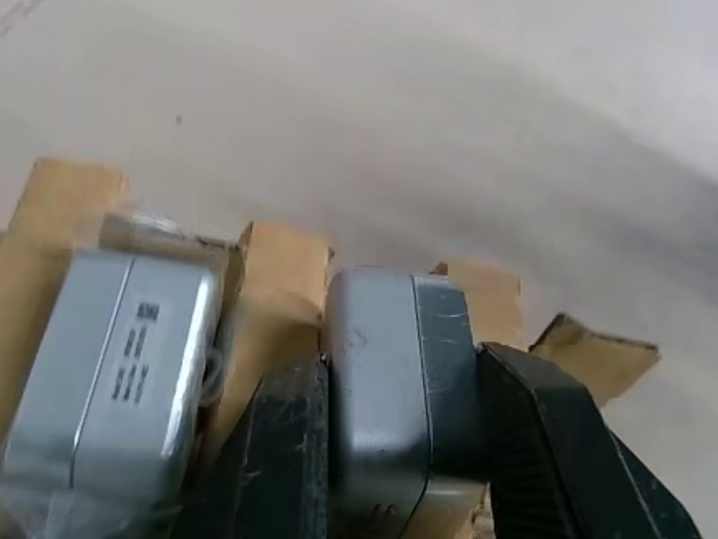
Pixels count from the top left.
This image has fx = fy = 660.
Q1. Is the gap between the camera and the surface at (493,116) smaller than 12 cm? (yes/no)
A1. no

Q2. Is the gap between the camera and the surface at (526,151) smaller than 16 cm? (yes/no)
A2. no

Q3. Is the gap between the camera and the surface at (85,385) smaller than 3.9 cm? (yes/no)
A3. no

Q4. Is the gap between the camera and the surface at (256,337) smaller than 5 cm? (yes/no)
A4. no

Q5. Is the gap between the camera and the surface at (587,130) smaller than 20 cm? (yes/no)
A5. no

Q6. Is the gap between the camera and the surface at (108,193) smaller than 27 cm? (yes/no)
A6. yes

